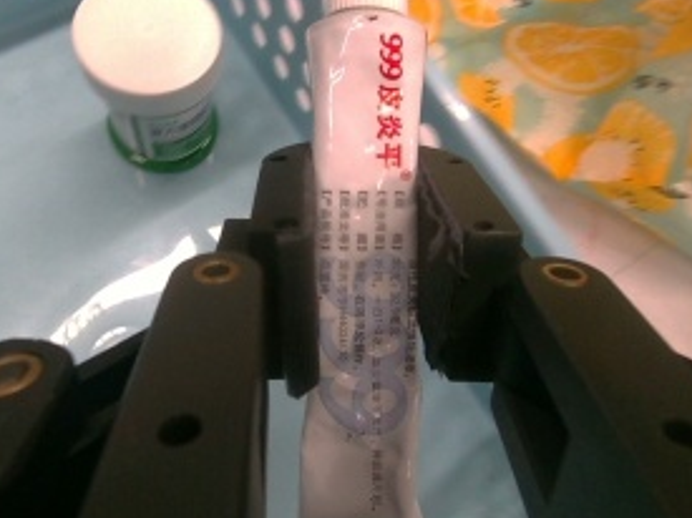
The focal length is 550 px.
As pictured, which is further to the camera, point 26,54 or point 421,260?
point 26,54

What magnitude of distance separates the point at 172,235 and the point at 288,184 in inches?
4.26

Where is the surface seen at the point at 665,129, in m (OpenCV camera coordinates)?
(0.106, -0.043, 0.184)

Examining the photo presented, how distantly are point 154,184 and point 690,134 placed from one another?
18.5cm

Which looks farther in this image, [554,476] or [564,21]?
[564,21]

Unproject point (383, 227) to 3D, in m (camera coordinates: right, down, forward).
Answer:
(0.007, -0.006, 0.098)

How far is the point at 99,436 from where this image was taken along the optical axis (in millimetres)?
66

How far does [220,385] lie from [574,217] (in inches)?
7.84

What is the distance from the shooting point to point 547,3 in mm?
245

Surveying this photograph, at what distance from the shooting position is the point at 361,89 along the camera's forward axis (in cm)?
9.6

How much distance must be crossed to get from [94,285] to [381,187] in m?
0.125

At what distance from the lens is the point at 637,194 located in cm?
19.3

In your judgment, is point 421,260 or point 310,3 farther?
point 310,3

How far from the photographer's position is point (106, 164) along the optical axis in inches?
7.52

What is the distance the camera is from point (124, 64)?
144 mm

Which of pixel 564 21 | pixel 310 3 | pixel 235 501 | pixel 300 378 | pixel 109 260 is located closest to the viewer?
pixel 235 501

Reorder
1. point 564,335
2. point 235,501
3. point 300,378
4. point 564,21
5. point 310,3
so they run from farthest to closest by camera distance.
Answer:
point 564,21, point 310,3, point 300,378, point 564,335, point 235,501

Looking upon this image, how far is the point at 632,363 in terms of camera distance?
6.4 centimetres

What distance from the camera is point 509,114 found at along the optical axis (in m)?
0.207

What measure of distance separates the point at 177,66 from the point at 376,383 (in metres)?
0.103

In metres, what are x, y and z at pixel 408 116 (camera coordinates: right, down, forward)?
(0.011, -0.026, 0.100)

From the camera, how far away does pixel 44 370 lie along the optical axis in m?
0.062

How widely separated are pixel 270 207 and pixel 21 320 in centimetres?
12.9
